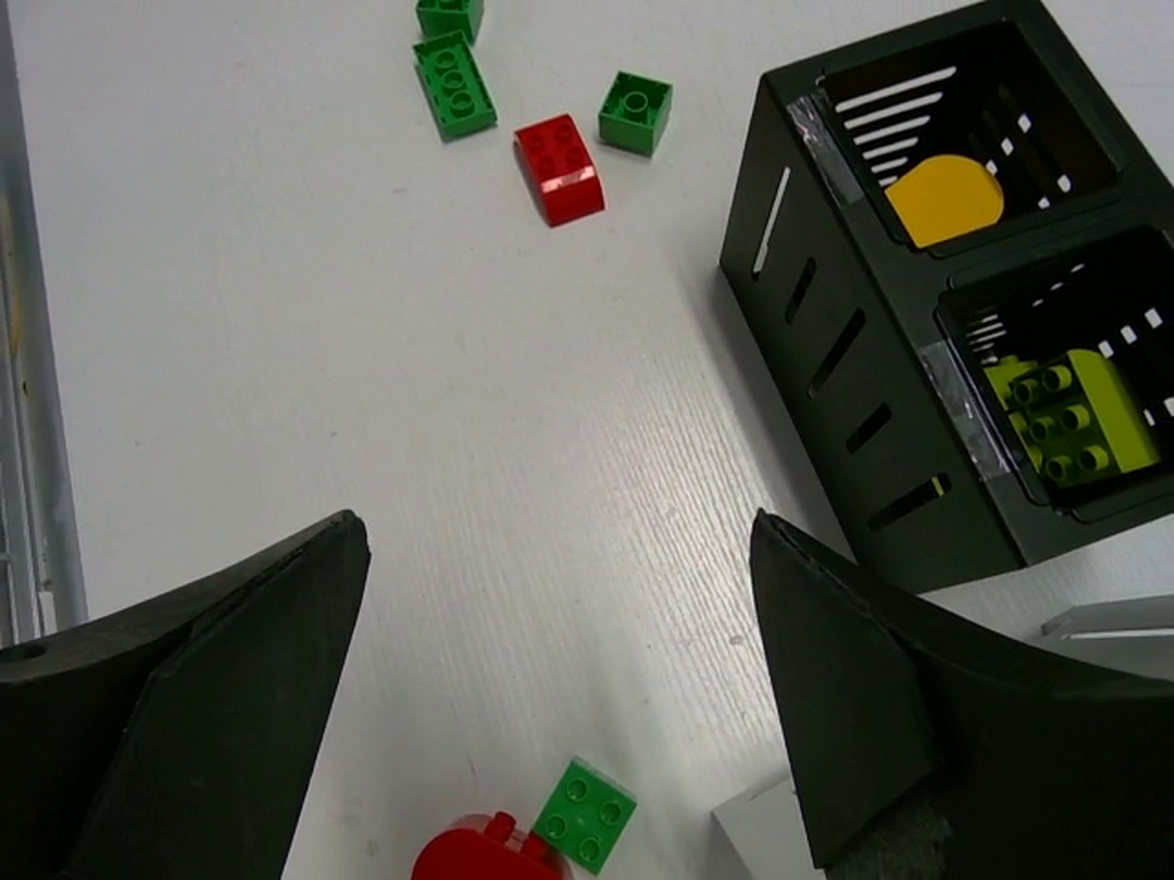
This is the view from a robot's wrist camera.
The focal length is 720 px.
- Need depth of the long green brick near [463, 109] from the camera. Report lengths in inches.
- 15.8 inches
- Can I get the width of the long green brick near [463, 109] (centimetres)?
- 3.2 centimetres
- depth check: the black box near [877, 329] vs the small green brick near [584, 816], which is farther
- the small green brick
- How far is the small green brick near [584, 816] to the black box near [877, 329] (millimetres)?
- 217 millimetres
